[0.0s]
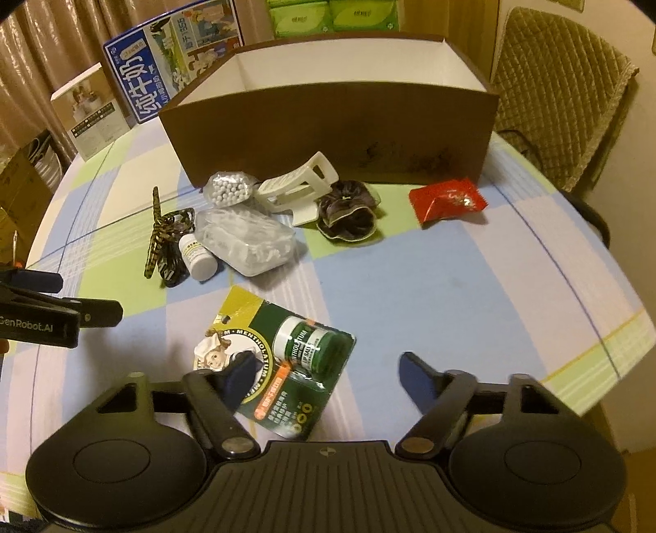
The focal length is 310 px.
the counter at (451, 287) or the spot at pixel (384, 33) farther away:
The spot at pixel (384, 33)
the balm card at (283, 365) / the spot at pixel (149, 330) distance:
14.0 cm
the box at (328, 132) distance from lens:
26.9 cm
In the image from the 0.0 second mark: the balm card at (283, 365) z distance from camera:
22.0 cm
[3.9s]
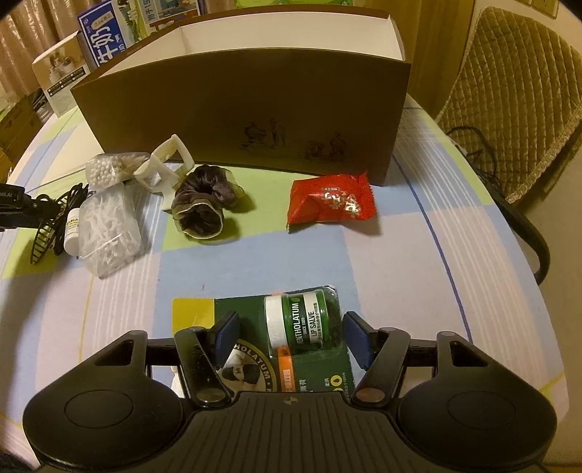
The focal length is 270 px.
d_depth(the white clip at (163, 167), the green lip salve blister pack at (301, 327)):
4.1 cm
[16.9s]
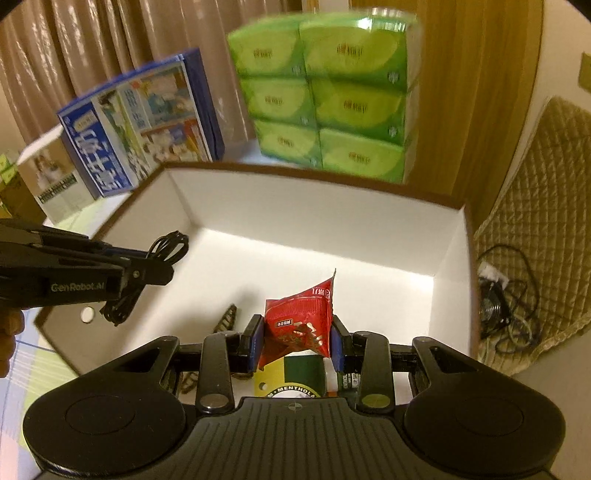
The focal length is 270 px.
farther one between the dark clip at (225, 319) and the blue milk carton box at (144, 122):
The blue milk carton box
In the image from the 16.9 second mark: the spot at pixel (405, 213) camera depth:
24.1 cm
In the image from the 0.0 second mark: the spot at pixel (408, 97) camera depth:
22.5 cm
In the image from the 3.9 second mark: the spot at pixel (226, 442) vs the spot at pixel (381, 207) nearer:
The spot at pixel (226, 442)
